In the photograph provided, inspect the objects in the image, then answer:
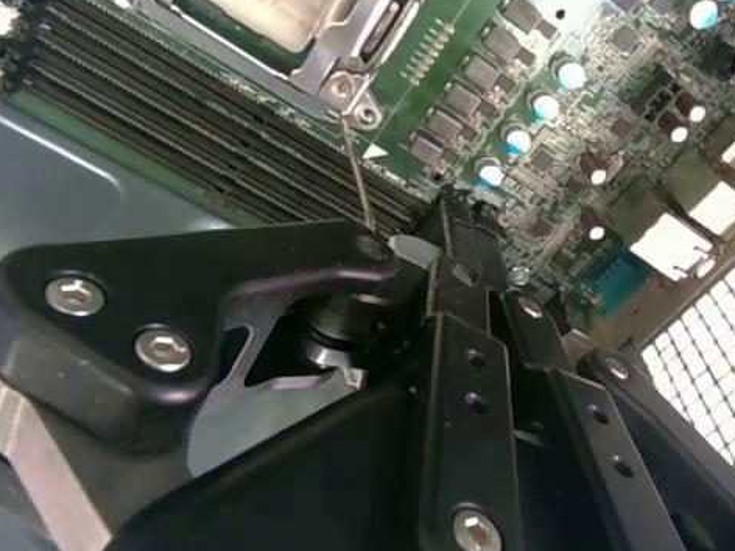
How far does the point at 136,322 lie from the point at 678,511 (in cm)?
8.4

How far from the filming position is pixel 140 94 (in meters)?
0.206

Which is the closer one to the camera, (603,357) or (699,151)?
(603,357)

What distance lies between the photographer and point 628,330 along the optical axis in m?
0.213

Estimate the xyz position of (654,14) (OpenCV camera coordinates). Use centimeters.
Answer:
(8.7, -7.9, 17.9)

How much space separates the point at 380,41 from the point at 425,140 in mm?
34

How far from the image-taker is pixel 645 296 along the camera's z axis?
0.699ft

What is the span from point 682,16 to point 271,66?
0.127 metres

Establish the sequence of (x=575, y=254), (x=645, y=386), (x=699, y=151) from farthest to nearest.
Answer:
(x=575, y=254), (x=699, y=151), (x=645, y=386)

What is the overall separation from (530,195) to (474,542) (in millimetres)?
171

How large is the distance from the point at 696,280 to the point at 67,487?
19.0 cm

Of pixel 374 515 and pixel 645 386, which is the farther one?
pixel 645 386

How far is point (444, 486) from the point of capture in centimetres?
6.6

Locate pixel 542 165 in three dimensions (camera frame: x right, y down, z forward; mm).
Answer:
(60, -38, 208)

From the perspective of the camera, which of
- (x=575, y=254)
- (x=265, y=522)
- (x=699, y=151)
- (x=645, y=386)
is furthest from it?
(x=575, y=254)

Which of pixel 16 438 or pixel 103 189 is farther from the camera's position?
pixel 103 189

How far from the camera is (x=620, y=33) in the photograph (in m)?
0.183

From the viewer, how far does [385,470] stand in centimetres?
7.4

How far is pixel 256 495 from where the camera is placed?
6.4 cm

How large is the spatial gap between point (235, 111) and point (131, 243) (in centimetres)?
13.1

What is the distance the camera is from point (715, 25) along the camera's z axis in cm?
17.8

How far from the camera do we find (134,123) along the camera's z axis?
0.694 feet

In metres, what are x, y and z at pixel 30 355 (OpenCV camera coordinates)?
(-0.036, 0.008, 0.068)
